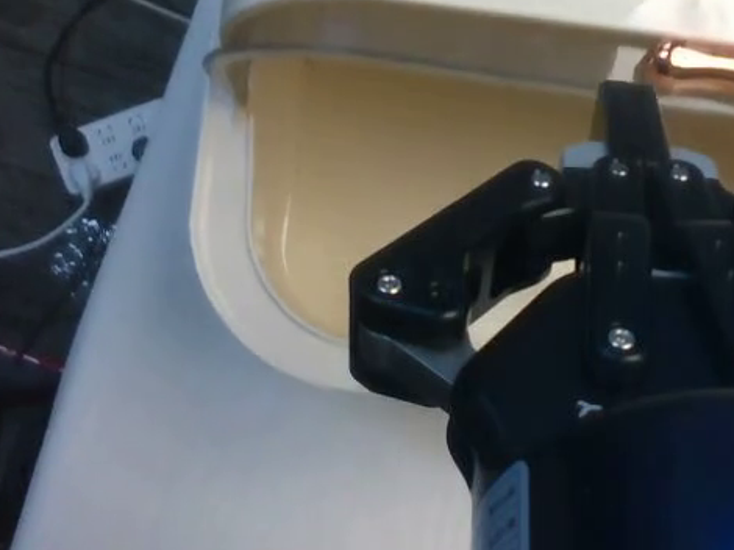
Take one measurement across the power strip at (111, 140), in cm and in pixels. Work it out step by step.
Actual size ≈ 8.9 cm
Endpoints: (103, 119), (125, 178)
Size in the image = √((125 − 103)² + (178 − 119)²) = 63 px
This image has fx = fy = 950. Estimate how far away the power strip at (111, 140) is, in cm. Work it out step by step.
Distance from the camera = focal length × actual size / size in the image = 950 × 8.9 / 63 = 134.2 cm
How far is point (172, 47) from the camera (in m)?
1.36
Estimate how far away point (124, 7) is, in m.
1.36
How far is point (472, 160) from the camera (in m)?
0.53
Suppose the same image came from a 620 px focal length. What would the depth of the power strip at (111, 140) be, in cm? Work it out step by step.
Distance from the camera = focal length × actual size / size in the image = 620 × 8.9 / 63 = 87.6 cm
